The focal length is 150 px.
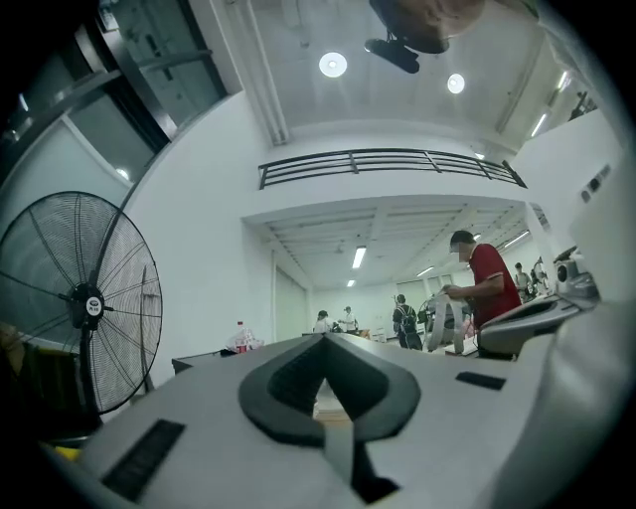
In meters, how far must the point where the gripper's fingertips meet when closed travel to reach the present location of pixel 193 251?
1.449

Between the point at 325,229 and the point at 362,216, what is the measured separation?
28.28 inches

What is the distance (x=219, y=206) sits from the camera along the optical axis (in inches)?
56.29

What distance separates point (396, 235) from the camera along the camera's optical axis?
10.323ft

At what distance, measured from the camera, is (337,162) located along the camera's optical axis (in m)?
2.294

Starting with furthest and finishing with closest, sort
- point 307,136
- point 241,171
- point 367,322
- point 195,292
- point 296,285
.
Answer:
point 367,322, point 296,285, point 307,136, point 241,171, point 195,292

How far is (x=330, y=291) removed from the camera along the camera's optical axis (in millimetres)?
6456

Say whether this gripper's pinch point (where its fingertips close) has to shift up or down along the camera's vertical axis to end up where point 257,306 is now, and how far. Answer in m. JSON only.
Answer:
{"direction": "down", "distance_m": 0.677}

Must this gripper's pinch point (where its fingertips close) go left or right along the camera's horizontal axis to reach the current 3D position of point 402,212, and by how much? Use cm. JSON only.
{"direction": "right", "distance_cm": 148.9}

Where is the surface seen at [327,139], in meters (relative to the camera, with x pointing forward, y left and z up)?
(2.901, -0.187, 2.700)

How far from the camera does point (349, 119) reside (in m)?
2.686

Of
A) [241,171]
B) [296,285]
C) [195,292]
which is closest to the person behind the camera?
[195,292]

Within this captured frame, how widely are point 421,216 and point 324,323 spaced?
9.287ft

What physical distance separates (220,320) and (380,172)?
267.2cm

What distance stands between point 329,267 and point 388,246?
6.417ft

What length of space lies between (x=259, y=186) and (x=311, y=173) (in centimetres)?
93.8

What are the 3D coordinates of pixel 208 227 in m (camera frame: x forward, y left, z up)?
(1.262, 1.093, 0.299)

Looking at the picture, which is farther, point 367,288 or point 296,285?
point 367,288

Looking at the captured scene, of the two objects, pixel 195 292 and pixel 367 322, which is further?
pixel 367 322

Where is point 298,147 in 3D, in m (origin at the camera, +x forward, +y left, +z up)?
(2.910, 0.464, 2.478)

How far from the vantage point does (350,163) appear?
7.298ft

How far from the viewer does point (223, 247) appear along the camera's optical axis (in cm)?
148.0

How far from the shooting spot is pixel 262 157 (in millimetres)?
2669

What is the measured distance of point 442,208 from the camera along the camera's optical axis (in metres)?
2.291

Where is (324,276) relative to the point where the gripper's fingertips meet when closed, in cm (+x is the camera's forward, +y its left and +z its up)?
(554.0, -19.1, -69.0)

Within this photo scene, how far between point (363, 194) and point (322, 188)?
1.757 feet
